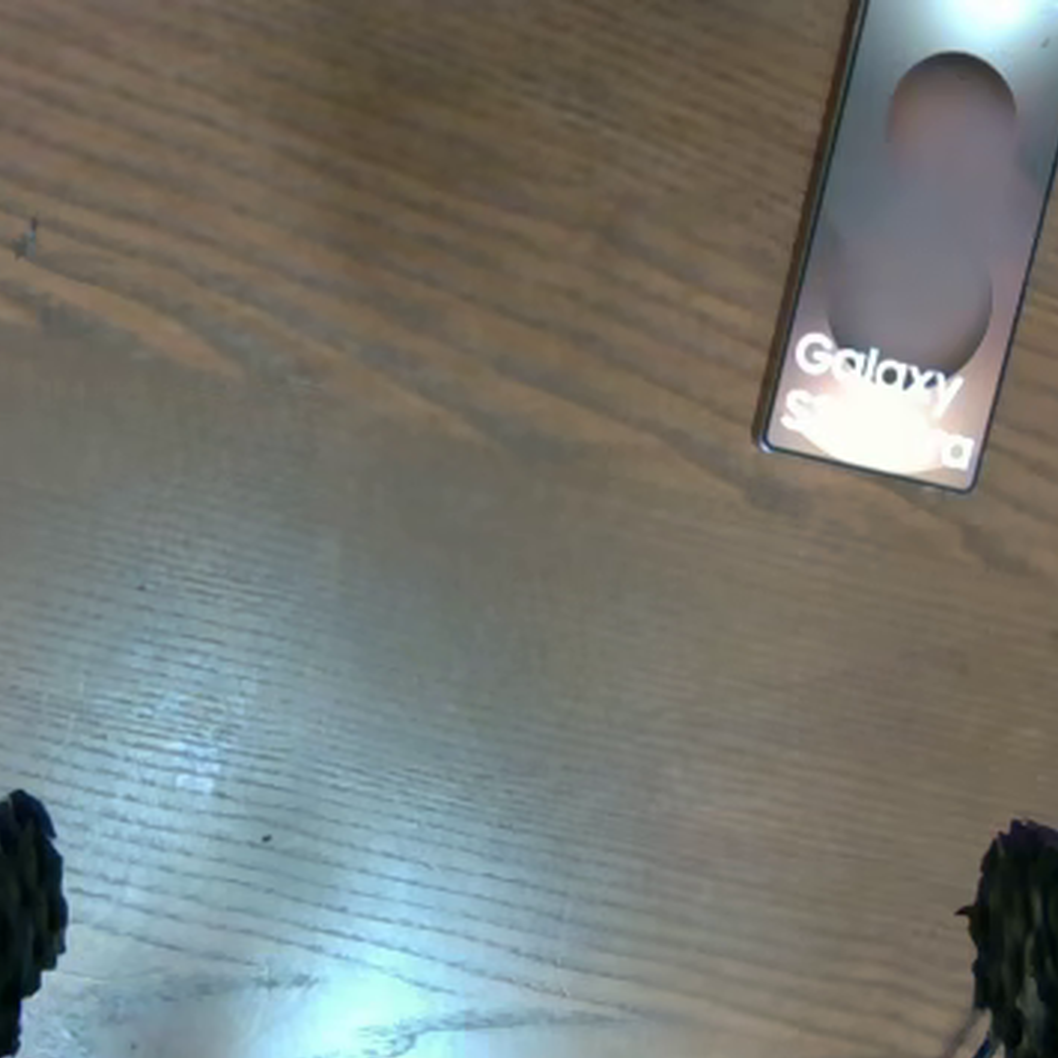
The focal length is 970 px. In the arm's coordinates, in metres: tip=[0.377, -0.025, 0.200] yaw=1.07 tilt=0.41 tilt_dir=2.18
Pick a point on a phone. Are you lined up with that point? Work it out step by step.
Phone: at (946, 129)
Where the gripper would land: (387, 583)
Gap right in the image ~ 0.173 m
Gap up in the image ~ 0.144 m
Image right, in the arm's axes = (cos(yaw), sin(yaw)) = (cos(1.07), sin(1.07)) = (0.480, 0.877)
Image up, in the arm's axes = (-sin(yaw), cos(yaw)) = (-0.877, 0.480)
Move = gap right * image right + gap up * image up = 0.173 * (0.480, 0.877) + 0.144 * (-0.877, 0.480) = (-0.043, 0.221) m
Target = tip + move = (0.377, -0.025) + (-0.043, 0.221) = (0.334, 0.196) m
Distance to move = sqrt((-0.043)**2 + 0.221**2) = 0.225 m
Lined up (within 0.02 m)? 0.225 >= 0.02, so no
